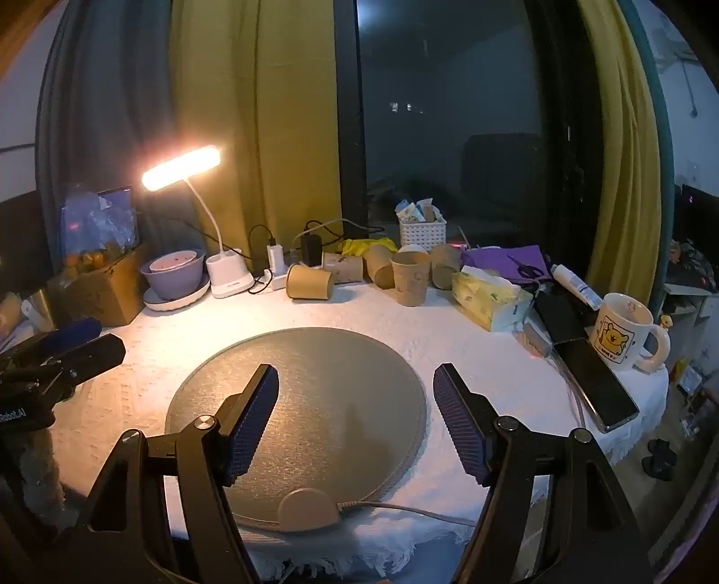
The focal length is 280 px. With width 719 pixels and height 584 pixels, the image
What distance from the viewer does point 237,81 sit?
1.387 feet

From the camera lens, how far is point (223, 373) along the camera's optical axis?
0.343m

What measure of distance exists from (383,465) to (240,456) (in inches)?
7.73

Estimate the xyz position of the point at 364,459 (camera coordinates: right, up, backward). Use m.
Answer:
(0.007, -0.155, -0.227)

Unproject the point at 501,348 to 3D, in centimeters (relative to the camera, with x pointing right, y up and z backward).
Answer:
(20.6, -7.8, -35.1)

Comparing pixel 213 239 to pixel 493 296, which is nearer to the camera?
pixel 493 296

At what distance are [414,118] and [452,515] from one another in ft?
2.687

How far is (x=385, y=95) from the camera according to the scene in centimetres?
58.5

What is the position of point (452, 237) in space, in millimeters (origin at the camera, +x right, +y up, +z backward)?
(222, 130, -606)

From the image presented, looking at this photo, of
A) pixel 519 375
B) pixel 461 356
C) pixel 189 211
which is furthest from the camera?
pixel 189 211

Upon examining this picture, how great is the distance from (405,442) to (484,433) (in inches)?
8.00

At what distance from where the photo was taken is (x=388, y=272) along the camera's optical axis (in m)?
0.539

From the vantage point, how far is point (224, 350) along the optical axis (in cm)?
38.9

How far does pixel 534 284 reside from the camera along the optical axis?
17.90 inches

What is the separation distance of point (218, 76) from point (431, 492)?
74.3cm

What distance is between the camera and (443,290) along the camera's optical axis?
52.7 cm

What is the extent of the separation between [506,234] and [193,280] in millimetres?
1031

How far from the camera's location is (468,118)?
0.686 metres

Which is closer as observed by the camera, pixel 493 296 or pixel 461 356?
pixel 461 356

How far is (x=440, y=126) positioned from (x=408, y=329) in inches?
24.22

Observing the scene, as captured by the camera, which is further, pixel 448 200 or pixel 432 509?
pixel 448 200

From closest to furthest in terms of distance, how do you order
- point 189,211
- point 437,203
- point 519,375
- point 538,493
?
point 538,493 < point 519,375 < point 189,211 < point 437,203

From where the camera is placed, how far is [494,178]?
808mm
